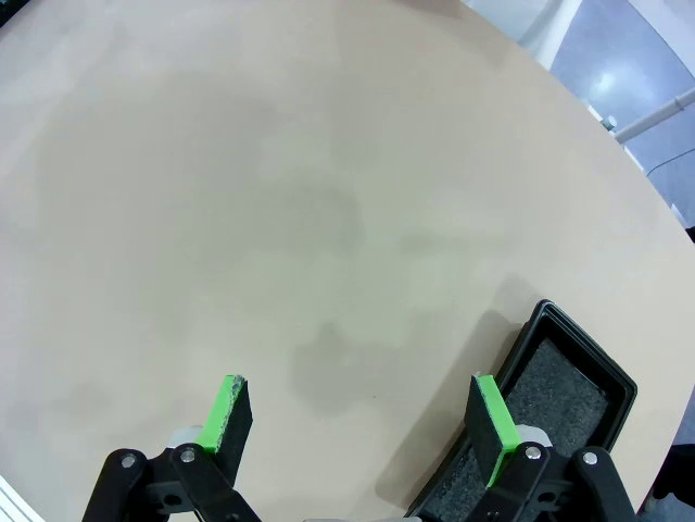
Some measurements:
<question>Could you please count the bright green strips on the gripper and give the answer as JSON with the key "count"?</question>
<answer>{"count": 2}</answer>
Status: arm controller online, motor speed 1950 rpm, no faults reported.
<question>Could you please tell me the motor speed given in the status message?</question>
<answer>The motor speed is 1950 rpm.</answer>
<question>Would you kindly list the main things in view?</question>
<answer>Gripper fingers, a black tray, a beige tabletop</answer>
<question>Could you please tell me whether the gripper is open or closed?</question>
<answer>It is open.</answer>
<question>Compare the depth of the spot at pixel column 656, row 459 and the spot at pixel column 617, row 52. Which is farther?</question>
<answer>The spot at pixel column 617, row 52</answer>
